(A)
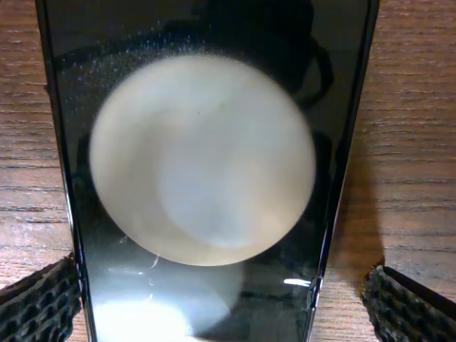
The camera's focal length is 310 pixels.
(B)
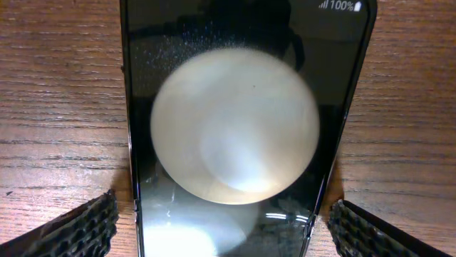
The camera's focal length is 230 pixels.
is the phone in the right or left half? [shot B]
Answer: right
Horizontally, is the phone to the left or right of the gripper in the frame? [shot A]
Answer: left
